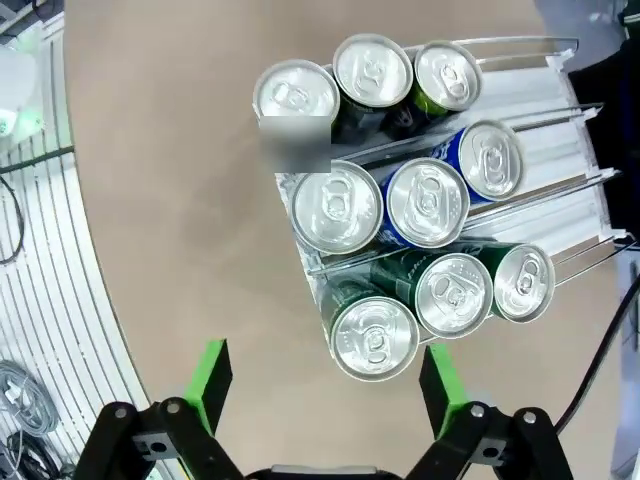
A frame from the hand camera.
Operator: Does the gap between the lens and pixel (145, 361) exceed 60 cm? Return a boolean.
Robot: false
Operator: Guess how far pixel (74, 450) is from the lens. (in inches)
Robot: 18.2 in
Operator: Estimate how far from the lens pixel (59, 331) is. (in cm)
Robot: 45.5 cm
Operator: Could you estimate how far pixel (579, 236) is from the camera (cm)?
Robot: 34.8 cm
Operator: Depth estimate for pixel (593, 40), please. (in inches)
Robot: 13.4 in
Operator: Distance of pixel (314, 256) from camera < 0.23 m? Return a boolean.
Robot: false
